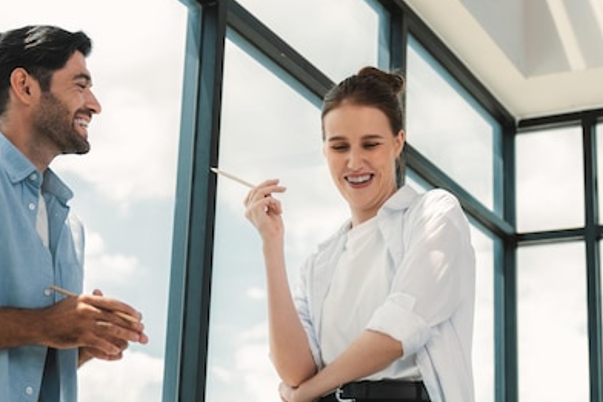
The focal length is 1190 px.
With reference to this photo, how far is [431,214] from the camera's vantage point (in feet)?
6.35

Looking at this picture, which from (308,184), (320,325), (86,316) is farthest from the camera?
(308,184)

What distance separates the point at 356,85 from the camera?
2.08 meters

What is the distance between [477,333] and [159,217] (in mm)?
2351

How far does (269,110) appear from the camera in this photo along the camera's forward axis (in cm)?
351

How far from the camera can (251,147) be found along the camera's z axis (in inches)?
133

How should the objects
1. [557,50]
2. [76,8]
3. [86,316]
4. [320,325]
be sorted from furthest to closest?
1. [557,50]
2. [76,8]
3. [320,325]
4. [86,316]

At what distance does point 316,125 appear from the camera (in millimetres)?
3750

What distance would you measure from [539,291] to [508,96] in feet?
2.91

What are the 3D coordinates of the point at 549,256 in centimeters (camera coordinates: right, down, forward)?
(111, 25, 534)

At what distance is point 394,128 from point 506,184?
11.3ft

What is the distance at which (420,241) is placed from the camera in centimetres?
189

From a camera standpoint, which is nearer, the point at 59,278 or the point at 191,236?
the point at 59,278

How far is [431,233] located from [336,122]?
0.29 metres

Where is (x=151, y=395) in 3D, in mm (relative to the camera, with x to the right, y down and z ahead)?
(-364, 470, 2854)

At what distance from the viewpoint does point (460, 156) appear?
4985mm

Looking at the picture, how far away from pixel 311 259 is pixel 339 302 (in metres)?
0.18

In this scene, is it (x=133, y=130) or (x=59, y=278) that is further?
(x=133, y=130)

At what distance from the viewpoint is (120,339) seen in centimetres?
176

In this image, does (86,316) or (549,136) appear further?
(549,136)

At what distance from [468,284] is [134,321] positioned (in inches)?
21.4

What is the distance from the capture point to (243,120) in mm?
3360

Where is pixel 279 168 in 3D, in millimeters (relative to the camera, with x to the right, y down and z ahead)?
(-66, -95, 3481)
